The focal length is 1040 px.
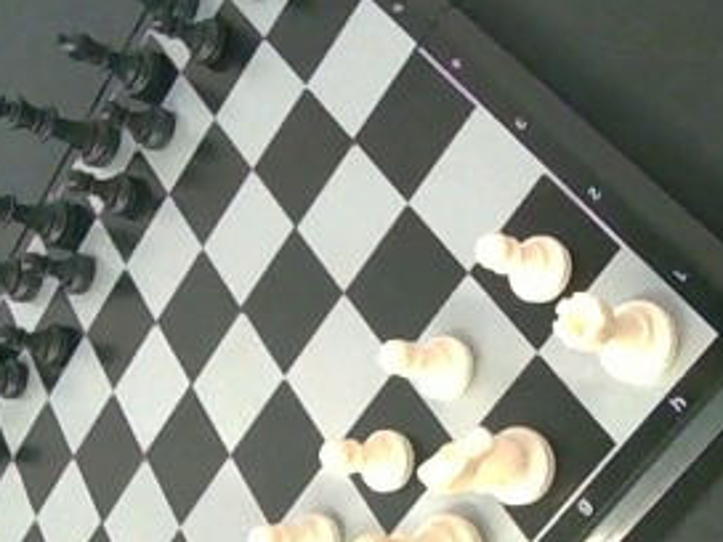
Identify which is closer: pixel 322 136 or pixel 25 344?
pixel 322 136

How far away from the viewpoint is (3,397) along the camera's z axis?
1.363 ft

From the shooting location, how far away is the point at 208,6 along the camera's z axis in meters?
0.376

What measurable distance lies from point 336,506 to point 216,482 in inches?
2.09

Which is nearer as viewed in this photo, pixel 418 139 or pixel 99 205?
pixel 418 139

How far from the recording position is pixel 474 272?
10.31 inches

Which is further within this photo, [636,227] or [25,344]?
[25,344]

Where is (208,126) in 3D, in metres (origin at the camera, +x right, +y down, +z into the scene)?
(-0.050, -0.047, 0.360)

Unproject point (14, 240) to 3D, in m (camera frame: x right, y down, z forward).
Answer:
(-0.152, -0.012, 0.479)

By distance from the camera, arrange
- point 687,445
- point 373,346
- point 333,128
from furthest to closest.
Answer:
1. point 333,128
2. point 373,346
3. point 687,445

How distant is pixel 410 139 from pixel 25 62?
285mm

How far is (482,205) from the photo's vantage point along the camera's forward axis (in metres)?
0.265

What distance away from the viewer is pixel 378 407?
274 millimetres

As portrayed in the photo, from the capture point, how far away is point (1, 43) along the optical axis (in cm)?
53.6

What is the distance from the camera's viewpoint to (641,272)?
0.227 m

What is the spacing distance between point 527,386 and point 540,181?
0.050m

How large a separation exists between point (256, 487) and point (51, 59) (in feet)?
0.878

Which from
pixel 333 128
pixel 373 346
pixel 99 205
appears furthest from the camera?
pixel 99 205

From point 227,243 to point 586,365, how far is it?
0.475ft

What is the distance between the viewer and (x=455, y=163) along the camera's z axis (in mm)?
276

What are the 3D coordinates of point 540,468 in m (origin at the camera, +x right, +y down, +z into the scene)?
(0.040, 0.044, 0.228)

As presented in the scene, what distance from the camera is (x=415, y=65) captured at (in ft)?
0.967

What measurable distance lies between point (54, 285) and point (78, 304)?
21 mm
